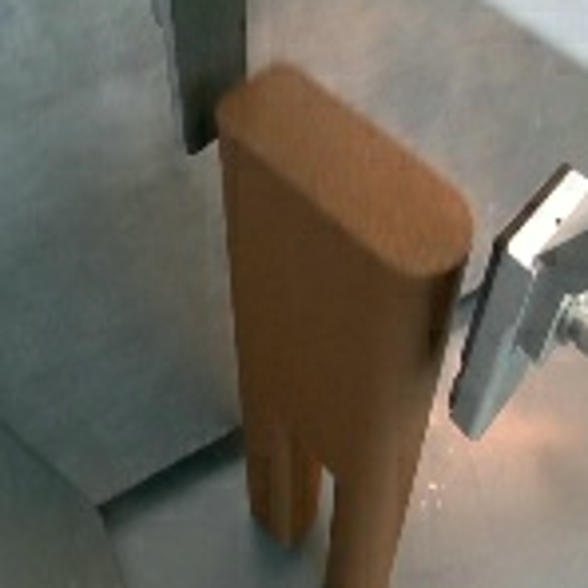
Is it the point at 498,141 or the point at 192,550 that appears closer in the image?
the point at 192,550

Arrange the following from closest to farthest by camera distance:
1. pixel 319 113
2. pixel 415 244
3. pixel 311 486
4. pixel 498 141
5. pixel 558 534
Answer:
1. pixel 415 244
2. pixel 319 113
3. pixel 311 486
4. pixel 558 534
5. pixel 498 141

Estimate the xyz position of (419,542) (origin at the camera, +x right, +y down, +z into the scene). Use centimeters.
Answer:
(5.2, 7.7, 25.2)

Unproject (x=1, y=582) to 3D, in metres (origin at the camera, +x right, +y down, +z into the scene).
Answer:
(-0.094, 0.070, 0.194)

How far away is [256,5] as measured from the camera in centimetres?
27.2

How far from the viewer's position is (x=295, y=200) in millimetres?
137

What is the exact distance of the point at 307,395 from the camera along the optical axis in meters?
0.173

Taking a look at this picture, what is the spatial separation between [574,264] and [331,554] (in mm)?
135

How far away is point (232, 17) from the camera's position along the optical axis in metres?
0.153

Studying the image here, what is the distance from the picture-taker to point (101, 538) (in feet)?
0.779

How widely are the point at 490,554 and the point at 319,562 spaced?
2.77 inches

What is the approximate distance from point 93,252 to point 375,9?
0.149 meters

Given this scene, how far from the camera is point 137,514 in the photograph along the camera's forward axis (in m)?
0.258

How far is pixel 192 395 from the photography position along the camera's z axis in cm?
26.1

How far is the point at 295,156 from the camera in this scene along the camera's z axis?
138mm

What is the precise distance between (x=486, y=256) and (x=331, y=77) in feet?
0.330

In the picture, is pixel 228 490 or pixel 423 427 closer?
pixel 423 427

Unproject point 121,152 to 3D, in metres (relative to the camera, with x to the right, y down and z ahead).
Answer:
(-0.069, -0.042, 0.253)

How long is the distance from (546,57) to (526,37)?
0.014 meters

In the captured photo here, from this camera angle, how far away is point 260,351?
185 millimetres

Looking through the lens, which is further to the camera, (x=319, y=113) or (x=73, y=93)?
(x=73, y=93)

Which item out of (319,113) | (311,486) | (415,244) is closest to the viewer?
(415,244)

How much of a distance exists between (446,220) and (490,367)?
24 millimetres
